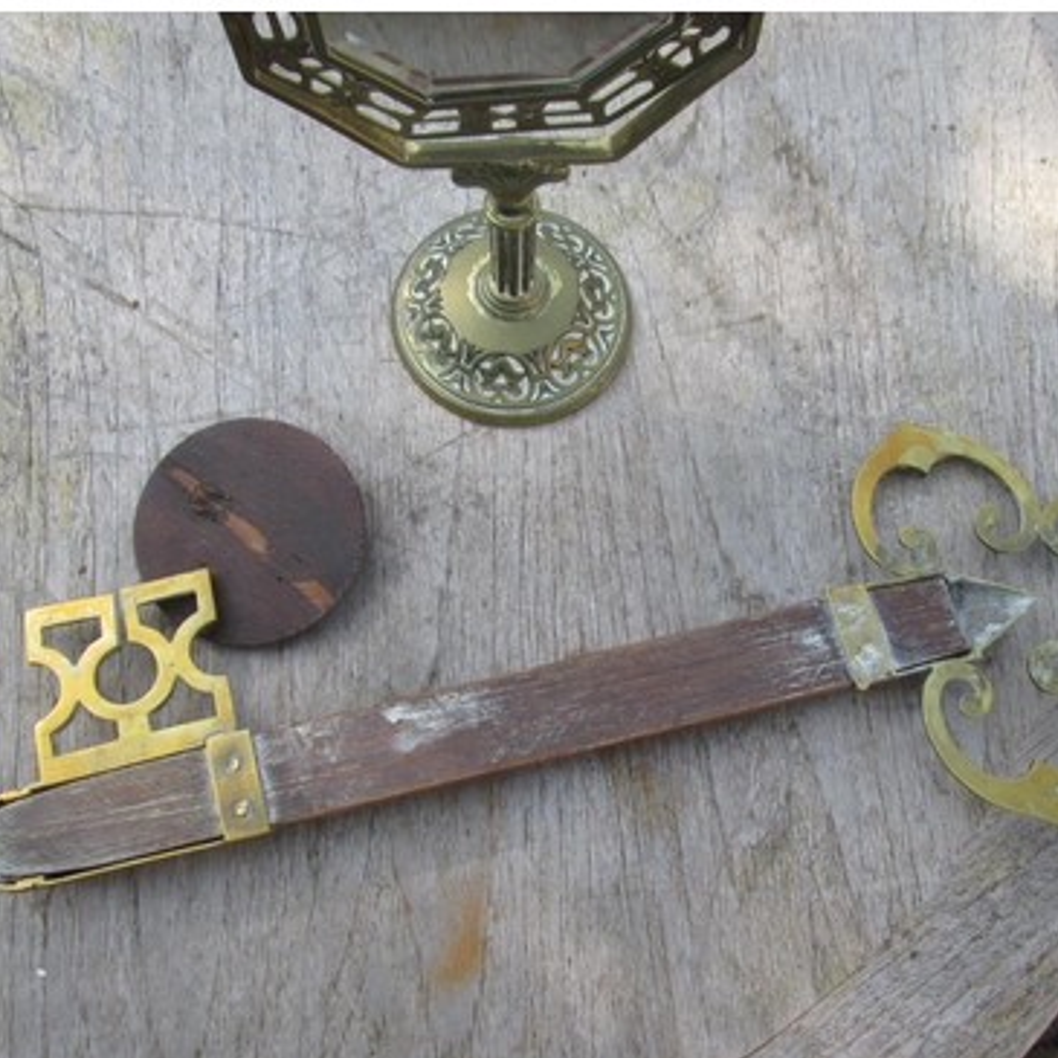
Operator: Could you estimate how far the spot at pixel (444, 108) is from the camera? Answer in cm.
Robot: I'd say 58.8 cm.
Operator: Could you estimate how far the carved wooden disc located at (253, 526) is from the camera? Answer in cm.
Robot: I'd say 67.7 cm.
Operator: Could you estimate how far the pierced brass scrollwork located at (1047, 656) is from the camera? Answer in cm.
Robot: I'd say 68.0 cm.
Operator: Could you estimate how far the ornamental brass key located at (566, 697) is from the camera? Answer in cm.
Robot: I'd say 65.8 cm.
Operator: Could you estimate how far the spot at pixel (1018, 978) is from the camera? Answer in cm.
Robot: I'd say 65.8 cm.
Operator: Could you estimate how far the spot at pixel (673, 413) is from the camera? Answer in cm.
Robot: I'd say 71.5 cm.
